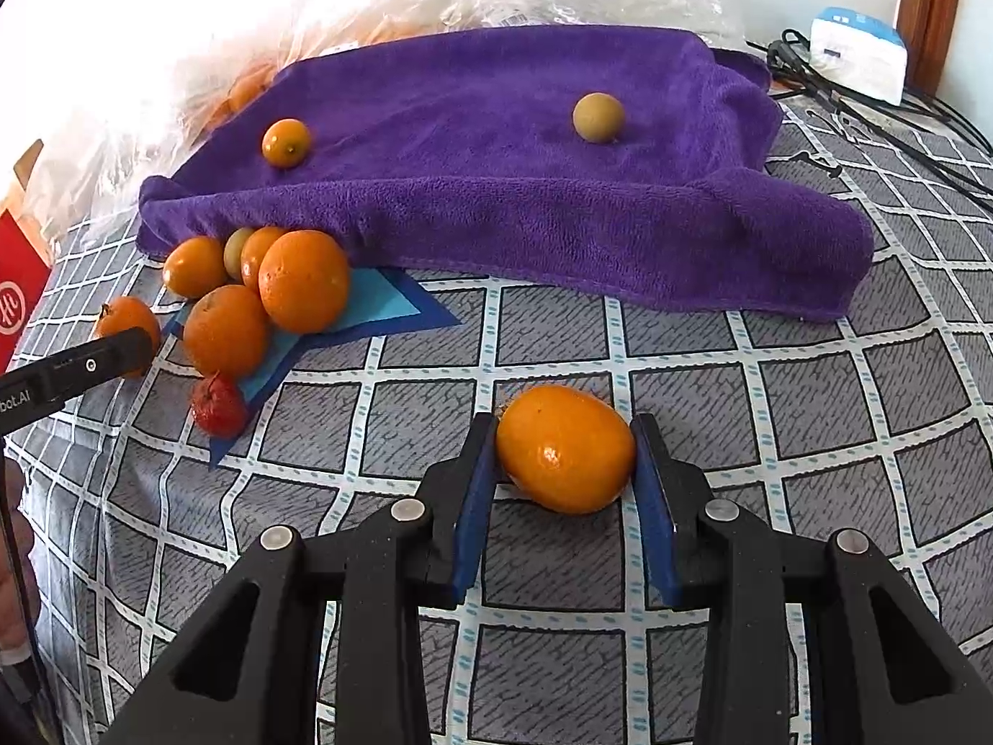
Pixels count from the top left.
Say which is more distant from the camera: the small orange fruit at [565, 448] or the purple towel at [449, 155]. The purple towel sits farther back.
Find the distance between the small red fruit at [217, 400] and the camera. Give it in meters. Approximately 0.118 meters.
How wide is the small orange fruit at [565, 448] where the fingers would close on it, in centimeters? It's about 3.5 centimeters across.
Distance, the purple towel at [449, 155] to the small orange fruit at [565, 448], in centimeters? I get 17.4 centimeters.
